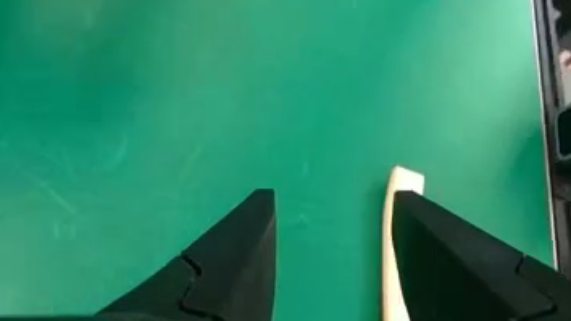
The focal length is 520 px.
The distance between the camera and the surface at (487, 63) comes out to 378 millimeters.
The distance between the camera and the surface at (236, 129) comes out to 274 millimeters.
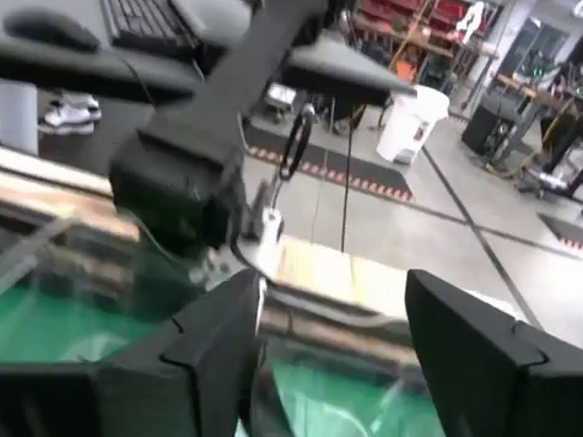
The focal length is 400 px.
The distance between the camera and the surface at (487, 155) comes out to 4306 millimeters.
The distance between the camera and the surface at (77, 221) comes out to 360 millimeters.
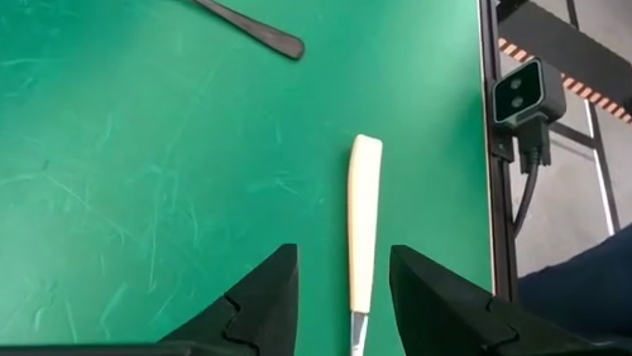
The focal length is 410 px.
The distance between the camera and the surface at (422, 354) comes out to 83 millimeters.
The distance between the camera and the surface at (4, 114) comes out to 190 millimeters.
